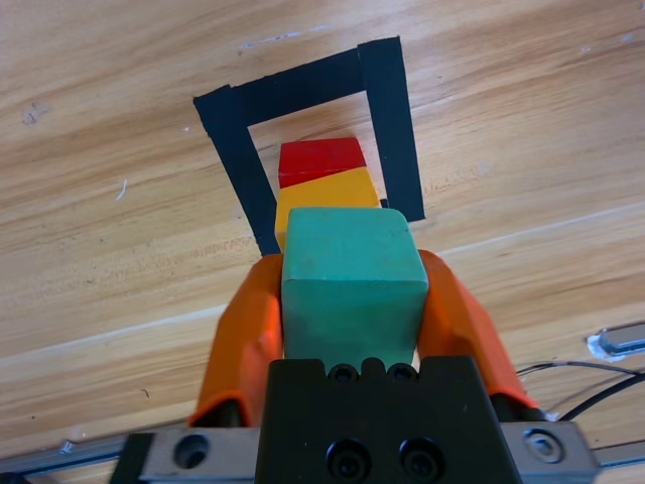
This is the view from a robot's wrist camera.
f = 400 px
Q1. Would you say the point at (492, 341) sits under 0.17 meters away from the camera? Return JSON.
A1. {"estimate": true}

Q2. how much behind the point at (375, 448) is the point at (109, 343)
Measure in m. Return JSON.
A2. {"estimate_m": 0.221}

Q3. How far back from the lens is the point at (618, 364) in m? Return JSON.
A3. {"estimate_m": 0.328}

Q4. How far does the camera sit from the point at (191, 177) in m? Return JSON.
A4. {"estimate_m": 0.216}

Q5. How far into the scene is the point at (562, 188), counting from the camera in m? Return JSON.
A5. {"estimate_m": 0.231}

Q6. Could you check if the point at (278, 48) is closer to the camera than 0.078 meters? Return JSON.
A6. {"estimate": false}

